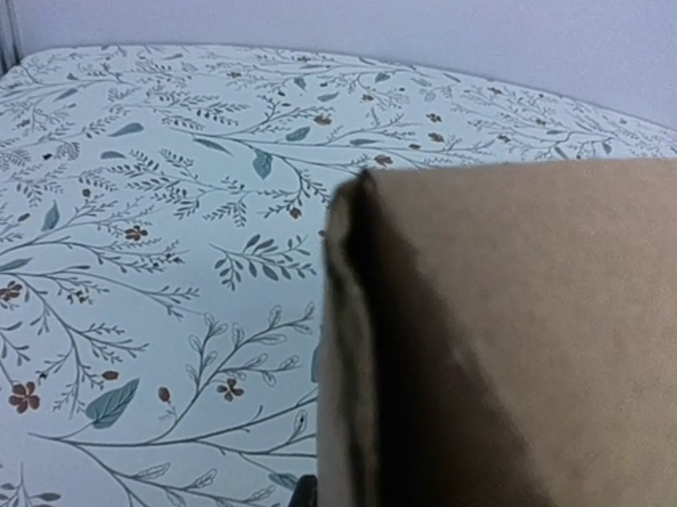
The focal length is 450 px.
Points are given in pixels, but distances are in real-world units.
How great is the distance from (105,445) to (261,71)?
15.88 inches

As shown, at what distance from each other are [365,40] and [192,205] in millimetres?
340

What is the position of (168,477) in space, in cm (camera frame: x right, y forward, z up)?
(-7.6, 17.6, -9.9)

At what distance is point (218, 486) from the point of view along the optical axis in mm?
177

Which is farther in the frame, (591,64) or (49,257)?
(591,64)

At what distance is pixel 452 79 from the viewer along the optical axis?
0.522 m

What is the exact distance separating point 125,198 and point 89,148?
3.27 inches

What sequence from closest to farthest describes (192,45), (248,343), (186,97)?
(248,343)
(186,97)
(192,45)

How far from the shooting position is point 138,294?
0.241m

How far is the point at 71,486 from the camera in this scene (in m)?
0.161

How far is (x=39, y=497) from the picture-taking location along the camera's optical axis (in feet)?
0.505

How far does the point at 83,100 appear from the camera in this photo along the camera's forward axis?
1.266 ft

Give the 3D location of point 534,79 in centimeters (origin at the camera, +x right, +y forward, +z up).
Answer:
(26.6, 54.8, 23.6)

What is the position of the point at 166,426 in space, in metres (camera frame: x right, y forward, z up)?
(-0.080, 0.192, -0.081)

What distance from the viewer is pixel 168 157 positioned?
33.4cm

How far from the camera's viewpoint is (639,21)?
0.472m

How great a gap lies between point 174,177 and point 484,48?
42.2 centimetres

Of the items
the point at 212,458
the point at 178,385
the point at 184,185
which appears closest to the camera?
the point at 212,458

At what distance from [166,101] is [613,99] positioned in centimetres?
60.0

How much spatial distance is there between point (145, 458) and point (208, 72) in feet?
1.300

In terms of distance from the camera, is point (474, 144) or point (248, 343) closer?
point (248, 343)

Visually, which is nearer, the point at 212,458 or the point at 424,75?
the point at 212,458

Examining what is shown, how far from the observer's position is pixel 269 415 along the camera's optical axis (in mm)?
205
